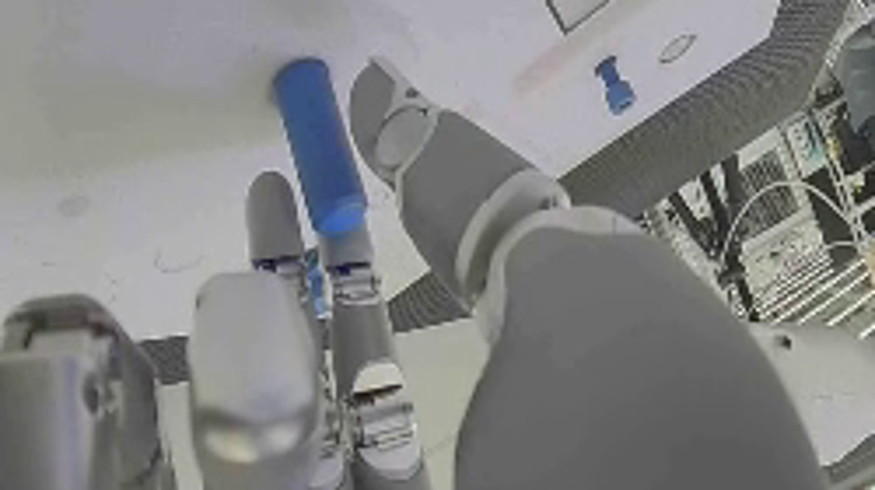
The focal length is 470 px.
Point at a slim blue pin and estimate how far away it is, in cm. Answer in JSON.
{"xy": [323, 152], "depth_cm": 11.7}
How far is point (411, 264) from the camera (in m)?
0.370
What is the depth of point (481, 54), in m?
0.171
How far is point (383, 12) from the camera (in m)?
0.131
